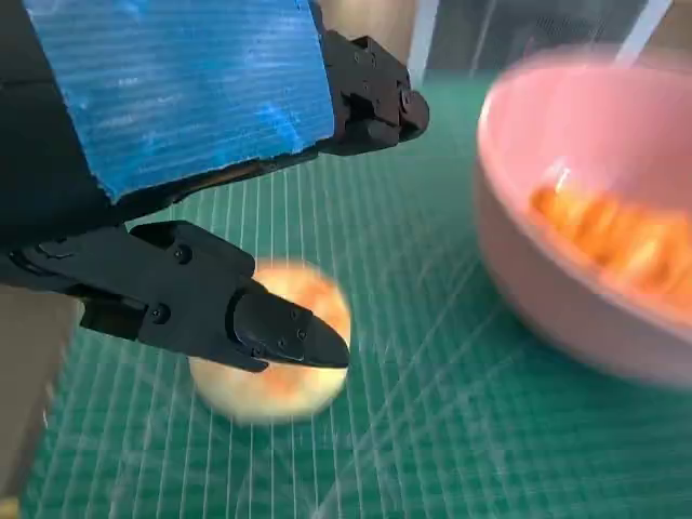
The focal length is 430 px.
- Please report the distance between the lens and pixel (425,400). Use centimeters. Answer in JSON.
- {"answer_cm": 21.1}
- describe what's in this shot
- A black gripper with blue tape on it is over a round, pale, flat item with orange patches on a green gridded mat, next to a pink bowl holding something orange.
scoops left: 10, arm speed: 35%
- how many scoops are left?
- 10 scoops
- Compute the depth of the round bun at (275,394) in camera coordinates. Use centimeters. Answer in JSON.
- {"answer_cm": 17.6}
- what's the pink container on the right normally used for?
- It's a bowl, normally used for holding or serving food.
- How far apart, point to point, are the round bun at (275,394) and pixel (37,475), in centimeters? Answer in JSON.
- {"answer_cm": 10.9}
